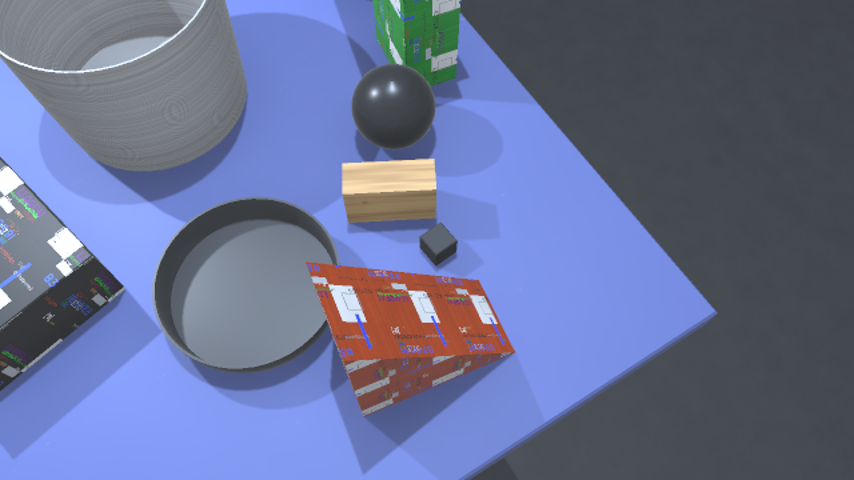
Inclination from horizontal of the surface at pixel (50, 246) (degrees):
0°
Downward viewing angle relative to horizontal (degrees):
63°
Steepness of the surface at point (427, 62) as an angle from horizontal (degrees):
90°
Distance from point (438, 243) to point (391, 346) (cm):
13 centimeters
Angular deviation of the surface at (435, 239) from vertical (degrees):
89°
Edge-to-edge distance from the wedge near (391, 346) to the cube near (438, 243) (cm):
2 centimeters
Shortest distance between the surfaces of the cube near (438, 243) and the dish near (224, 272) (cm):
6 centimeters
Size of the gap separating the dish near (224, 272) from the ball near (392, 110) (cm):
8 centimeters
